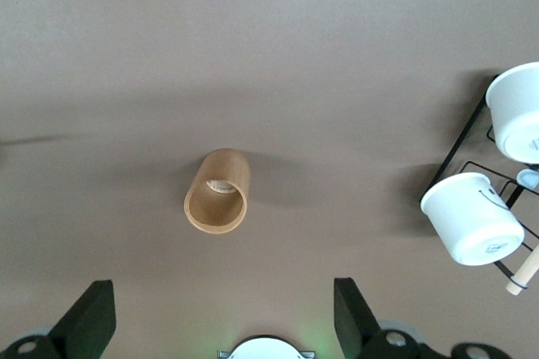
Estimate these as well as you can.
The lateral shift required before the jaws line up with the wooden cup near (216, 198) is 1.4 inches to the left.
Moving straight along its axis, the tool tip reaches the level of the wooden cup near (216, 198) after 15.6 inches.
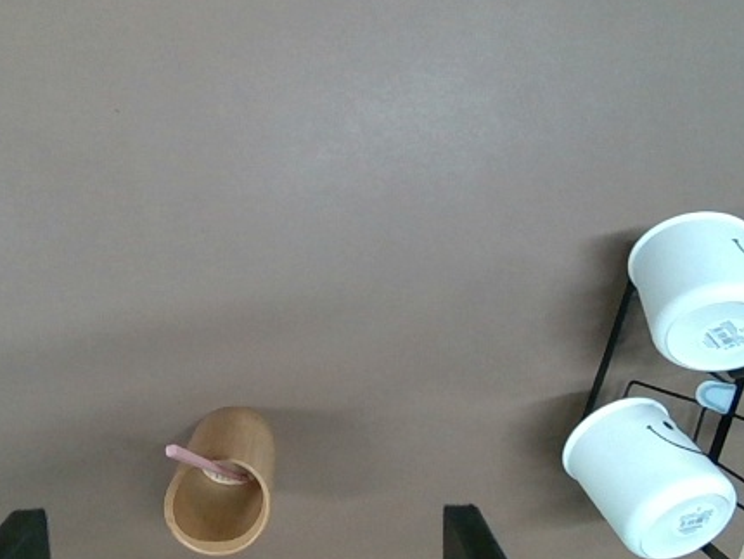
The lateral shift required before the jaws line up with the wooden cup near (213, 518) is 2.0 inches to the left.
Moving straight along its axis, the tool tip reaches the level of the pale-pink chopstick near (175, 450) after 12.1 inches.
